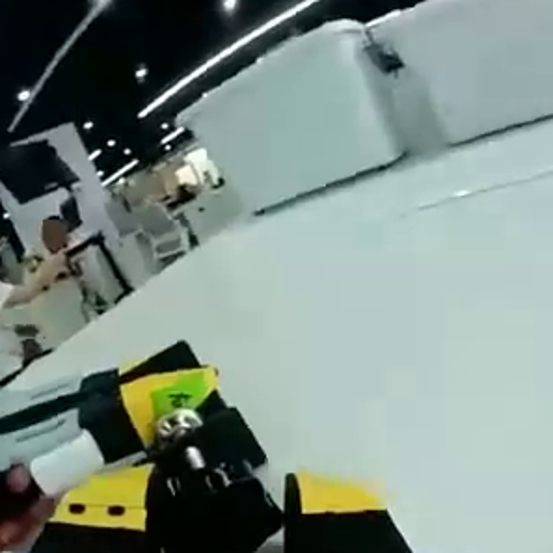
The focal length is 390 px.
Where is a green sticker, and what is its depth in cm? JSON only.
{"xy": [188, 390], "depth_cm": 17.5}
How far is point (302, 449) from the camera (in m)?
0.15
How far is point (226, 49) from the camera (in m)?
4.29
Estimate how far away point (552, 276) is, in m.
0.15
